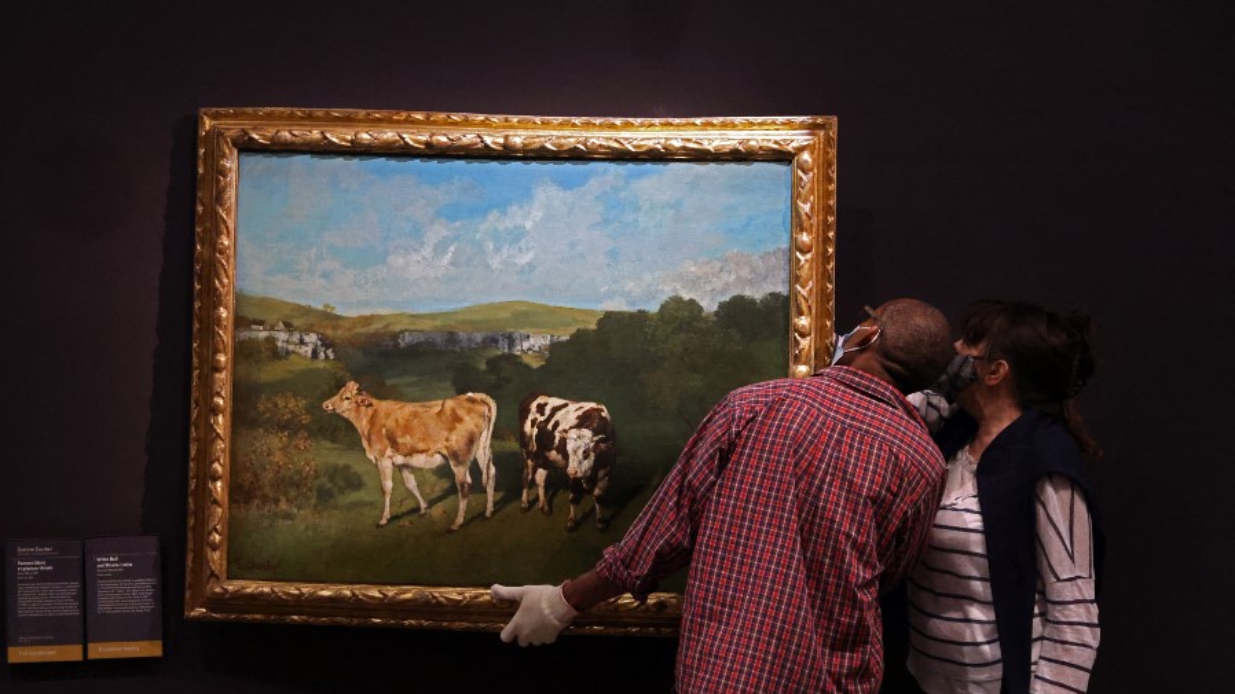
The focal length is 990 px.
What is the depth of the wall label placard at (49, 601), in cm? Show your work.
Edge pixels: (43, 539), (45, 662)
Actual size ≈ 29.6 cm
Size in the image = √((45 - 43)² + (662 - 539)²) = 123 px
Distance from the camera = focal length · actual size / size in the image = 990 · 29.6 / 123 = 238.2 cm
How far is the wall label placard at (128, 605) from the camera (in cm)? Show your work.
Edge pixels: (121, 537), (124, 659)
Actual size ≈ 29.3 cm
Size in the image = √((124 - 121)² + (659 - 537)²) = 122 px
Distance from the camera = focal length · actual size / size in the image = 990 · 29.3 / 122 = 237.8 cm
